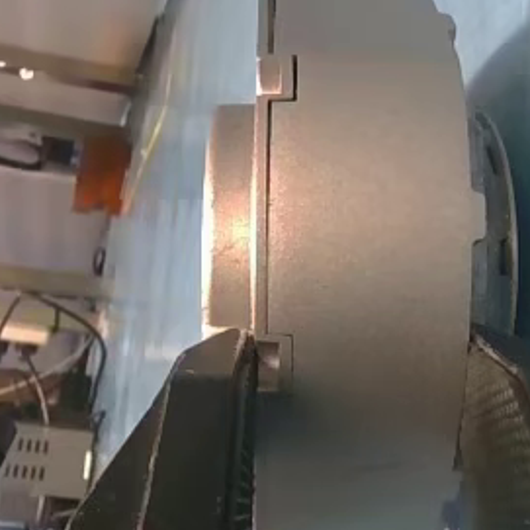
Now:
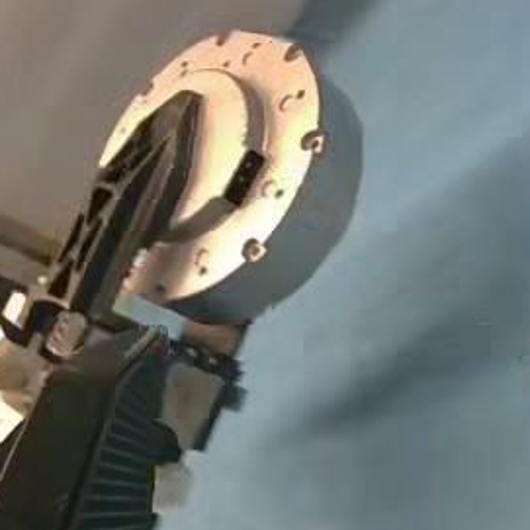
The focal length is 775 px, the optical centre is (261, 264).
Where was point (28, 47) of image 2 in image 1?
out of view
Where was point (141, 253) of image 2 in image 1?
moved
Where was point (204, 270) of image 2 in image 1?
moved
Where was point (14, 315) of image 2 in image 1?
moved
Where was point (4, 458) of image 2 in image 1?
on the gripper
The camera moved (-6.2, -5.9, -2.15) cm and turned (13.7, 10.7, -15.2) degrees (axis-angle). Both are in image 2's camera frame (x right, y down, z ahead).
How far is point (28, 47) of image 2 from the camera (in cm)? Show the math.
Match in image 1: out of view, so can't triangulate
Estimated depth ≈ 80.7 cm
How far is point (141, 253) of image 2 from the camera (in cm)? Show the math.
Match in image 1: it moved, so can't triangulate
Estimated depth ≈ 22.0 cm
